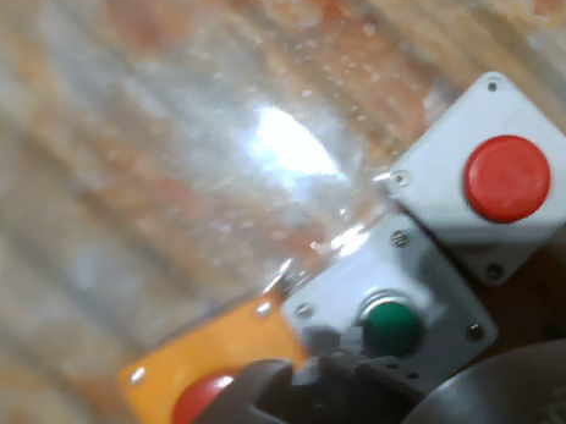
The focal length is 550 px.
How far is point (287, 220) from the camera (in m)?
0.311
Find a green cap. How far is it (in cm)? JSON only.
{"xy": [389, 326], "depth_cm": 23.0}
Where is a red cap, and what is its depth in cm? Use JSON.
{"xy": [506, 177], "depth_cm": 22.0}
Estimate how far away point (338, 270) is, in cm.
24.0
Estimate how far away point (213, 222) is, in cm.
31.0
